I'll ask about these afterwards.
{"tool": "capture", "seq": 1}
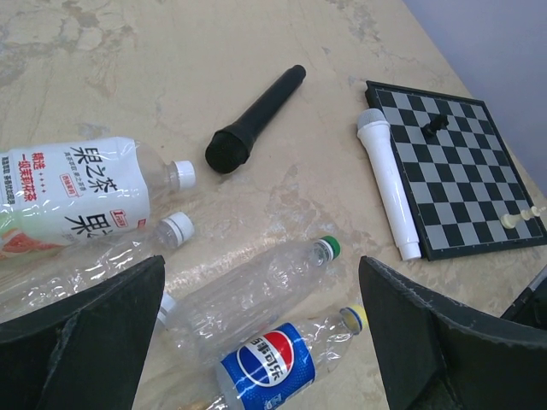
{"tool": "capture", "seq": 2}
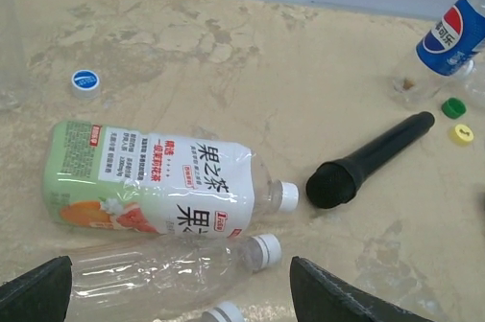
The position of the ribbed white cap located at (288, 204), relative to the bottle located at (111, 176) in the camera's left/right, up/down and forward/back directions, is 6.0 inches right, 0.9 inches down and 2.4 inches forward.
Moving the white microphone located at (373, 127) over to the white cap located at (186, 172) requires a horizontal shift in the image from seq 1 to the left.
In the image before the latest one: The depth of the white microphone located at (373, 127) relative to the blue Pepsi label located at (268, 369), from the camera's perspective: farther.
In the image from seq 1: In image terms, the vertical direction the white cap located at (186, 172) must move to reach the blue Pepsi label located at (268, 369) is down.
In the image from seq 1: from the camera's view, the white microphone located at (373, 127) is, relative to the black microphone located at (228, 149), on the right.
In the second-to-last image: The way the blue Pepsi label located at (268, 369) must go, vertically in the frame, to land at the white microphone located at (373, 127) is up.
